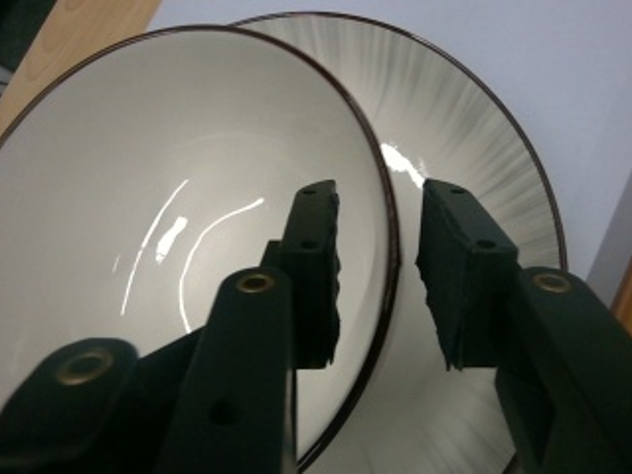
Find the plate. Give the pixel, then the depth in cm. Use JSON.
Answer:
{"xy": [486, 188], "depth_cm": 12.9}

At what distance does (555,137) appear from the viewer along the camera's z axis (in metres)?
0.142

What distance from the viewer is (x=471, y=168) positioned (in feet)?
0.435

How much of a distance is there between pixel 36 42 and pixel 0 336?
22.8cm

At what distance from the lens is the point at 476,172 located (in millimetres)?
131

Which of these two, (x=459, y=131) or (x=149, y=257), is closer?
(x=459, y=131)

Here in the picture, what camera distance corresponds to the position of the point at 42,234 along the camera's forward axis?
132 mm

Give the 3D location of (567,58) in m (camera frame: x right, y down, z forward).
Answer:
(0.091, -0.065, 0.147)

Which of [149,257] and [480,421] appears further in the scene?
[149,257]

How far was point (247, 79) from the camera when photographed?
4.62 inches

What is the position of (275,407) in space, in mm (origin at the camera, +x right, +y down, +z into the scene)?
(-5, 21, 52)

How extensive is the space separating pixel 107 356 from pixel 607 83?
168mm

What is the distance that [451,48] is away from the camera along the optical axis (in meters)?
0.162

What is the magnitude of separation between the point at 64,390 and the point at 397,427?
104mm

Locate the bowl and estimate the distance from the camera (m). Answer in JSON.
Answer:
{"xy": [160, 247], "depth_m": 0.166}

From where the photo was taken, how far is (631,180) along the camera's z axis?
0.132 metres

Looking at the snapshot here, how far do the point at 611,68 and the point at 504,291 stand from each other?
117 millimetres

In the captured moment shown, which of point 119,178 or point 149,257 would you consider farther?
point 149,257

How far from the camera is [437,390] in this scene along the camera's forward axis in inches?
5.18
